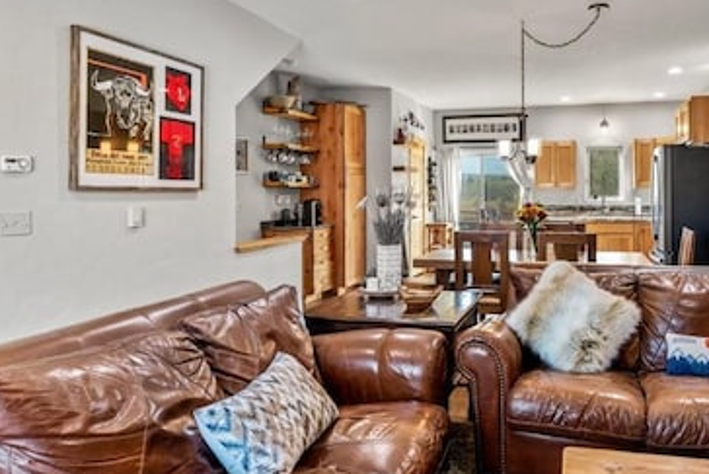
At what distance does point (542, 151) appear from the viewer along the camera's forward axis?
27.1ft

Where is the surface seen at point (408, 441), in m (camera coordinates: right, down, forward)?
(0.19, 0.67, 1.88)

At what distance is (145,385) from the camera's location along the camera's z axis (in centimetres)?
166

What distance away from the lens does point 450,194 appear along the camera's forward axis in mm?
9358

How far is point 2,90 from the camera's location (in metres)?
2.74

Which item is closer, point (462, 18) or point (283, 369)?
point (283, 369)

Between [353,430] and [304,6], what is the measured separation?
3074 millimetres

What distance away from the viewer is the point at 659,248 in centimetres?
466

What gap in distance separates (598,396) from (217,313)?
151cm

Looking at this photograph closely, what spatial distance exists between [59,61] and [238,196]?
2959 millimetres

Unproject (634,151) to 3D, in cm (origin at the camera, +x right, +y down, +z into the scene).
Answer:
(422, -128, 764)

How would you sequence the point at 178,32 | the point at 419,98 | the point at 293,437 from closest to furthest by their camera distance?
1. the point at 293,437
2. the point at 178,32
3. the point at 419,98

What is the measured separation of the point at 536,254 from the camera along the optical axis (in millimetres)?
4414

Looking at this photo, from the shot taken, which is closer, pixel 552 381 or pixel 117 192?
pixel 552 381

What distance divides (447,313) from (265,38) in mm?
2745

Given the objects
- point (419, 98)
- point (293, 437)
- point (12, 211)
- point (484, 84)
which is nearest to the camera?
point (293, 437)

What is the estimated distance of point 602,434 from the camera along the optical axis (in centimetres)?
210

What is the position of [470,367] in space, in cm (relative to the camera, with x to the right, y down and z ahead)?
(51, 56, 238)

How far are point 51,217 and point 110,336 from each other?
1.28 m

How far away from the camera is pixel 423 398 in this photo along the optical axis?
2238mm

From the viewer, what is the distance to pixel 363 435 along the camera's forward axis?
1951 millimetres

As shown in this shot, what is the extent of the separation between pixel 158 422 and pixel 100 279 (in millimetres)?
1821
